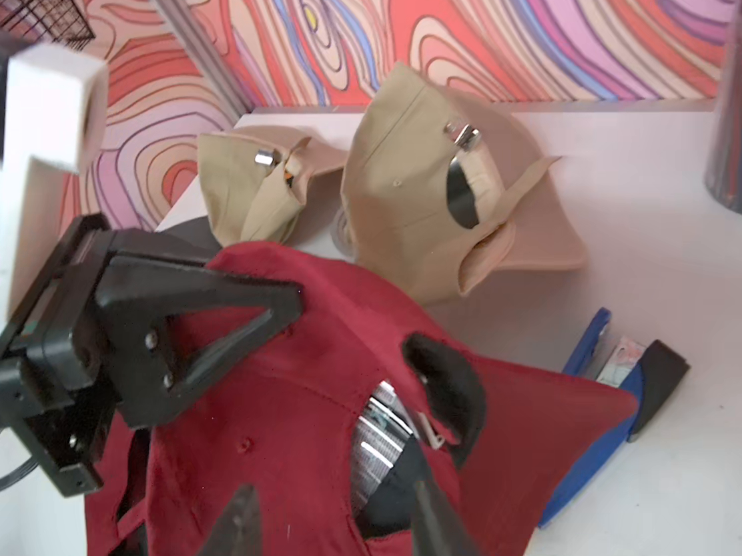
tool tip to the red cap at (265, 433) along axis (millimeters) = 104
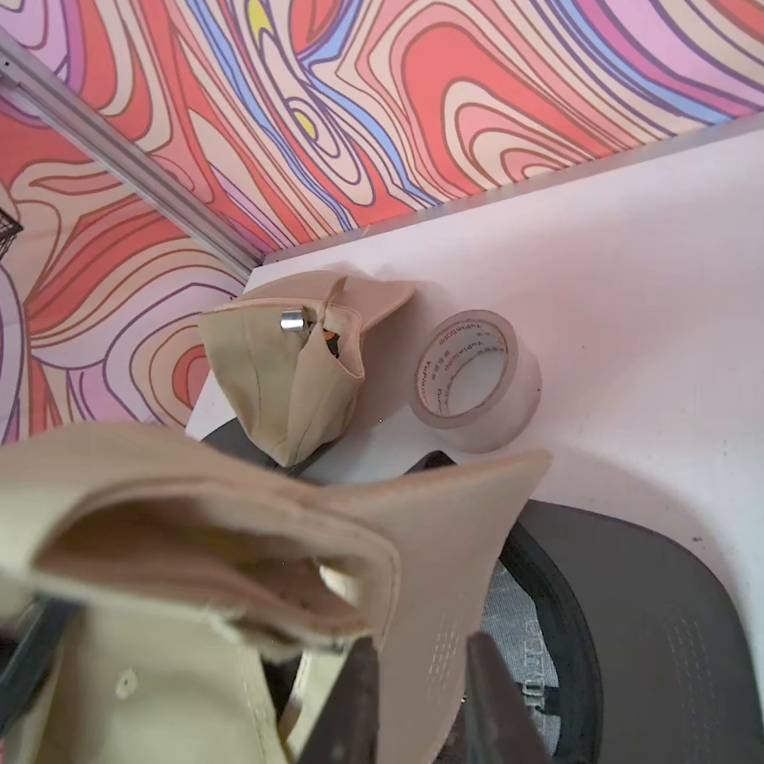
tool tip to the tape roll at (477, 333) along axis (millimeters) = 327
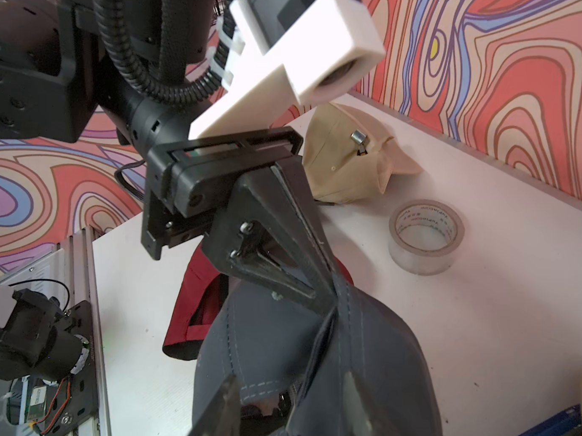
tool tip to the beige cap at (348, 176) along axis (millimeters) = 366
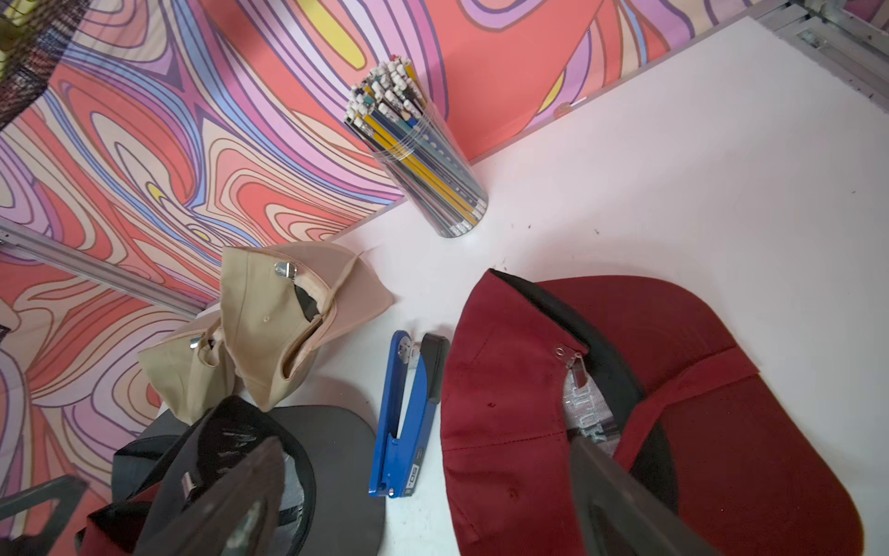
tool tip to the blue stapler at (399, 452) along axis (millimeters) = 137
